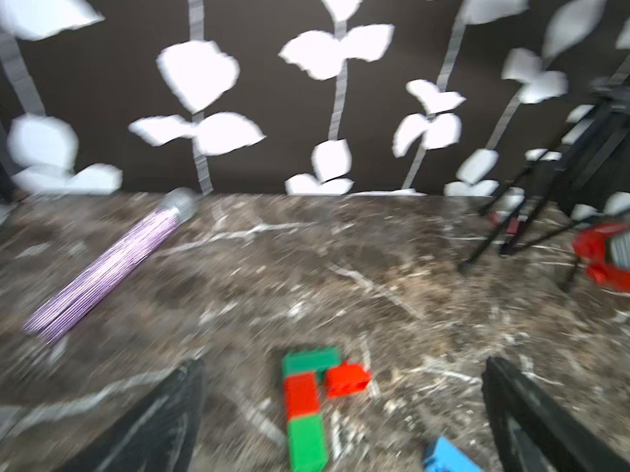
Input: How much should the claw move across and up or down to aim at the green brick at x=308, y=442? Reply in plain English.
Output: Go 2.9 centimeters left and 22.2 centimeters down.
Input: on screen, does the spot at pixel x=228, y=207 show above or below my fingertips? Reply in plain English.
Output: The spot at pixel x=228, y=207 appears above the fingertips in the photo.
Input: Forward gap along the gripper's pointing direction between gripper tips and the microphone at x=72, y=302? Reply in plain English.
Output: Looks like 18.2 centimeters.
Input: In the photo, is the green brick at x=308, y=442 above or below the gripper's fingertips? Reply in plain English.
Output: In the photo, the green brick at x=308, y=442 is below the gripper's fingertips.
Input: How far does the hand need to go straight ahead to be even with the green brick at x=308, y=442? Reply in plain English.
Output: Close to 8.7 centimeters.
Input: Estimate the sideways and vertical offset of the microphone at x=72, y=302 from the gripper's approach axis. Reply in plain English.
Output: Shift 29.9 centimeters left and 14.9 centimeters down.
